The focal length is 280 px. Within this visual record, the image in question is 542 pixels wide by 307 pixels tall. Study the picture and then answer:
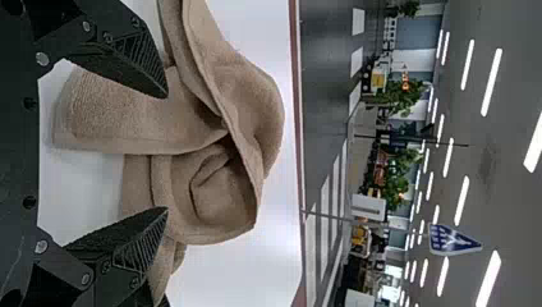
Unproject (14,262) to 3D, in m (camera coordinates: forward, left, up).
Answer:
(0.092, 0.086, -0.037)

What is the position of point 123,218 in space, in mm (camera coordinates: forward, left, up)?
(265, 142, -63)

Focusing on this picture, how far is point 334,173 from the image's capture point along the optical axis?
5.629 meters

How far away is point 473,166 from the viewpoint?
5772mm

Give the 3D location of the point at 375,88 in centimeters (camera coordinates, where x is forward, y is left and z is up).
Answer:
(828.5, -312.3, 190.6)

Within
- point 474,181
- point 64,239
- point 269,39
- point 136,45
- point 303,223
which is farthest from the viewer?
point 474,181

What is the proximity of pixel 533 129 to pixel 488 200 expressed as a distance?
5.598ft

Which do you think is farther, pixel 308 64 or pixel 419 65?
pixel 419 65

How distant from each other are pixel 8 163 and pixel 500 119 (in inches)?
240.57

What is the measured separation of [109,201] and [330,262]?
22.475ft

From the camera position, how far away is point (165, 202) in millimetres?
269

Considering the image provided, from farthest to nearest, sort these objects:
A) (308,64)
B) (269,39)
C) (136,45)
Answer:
(308,64), (269,39), (136,45)

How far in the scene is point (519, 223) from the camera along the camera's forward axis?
3671mm

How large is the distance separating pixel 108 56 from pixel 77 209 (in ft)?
0.490

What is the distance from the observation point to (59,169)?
0.693 ft

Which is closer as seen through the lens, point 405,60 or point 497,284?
point 497,284

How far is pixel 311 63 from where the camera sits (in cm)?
353.6

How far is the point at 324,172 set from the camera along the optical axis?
4.805 m

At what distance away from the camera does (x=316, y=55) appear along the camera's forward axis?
12.134 ft

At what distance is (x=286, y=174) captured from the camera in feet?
2.240

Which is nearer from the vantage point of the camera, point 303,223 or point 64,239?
point 64,239

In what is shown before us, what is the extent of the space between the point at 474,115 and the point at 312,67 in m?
4.626

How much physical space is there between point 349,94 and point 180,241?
663.1cm
